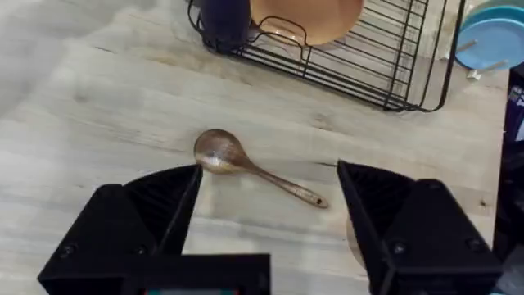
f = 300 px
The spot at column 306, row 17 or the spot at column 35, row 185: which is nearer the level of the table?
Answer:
spot at column 35, row 185
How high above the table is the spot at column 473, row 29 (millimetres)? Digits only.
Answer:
75
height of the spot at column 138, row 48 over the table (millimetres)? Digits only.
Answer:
0
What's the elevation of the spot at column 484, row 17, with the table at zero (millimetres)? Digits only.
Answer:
90
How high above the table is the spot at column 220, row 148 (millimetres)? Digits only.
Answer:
16
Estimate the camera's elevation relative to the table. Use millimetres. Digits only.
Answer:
489
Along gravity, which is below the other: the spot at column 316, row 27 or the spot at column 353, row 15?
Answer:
spot at column 316, row 27
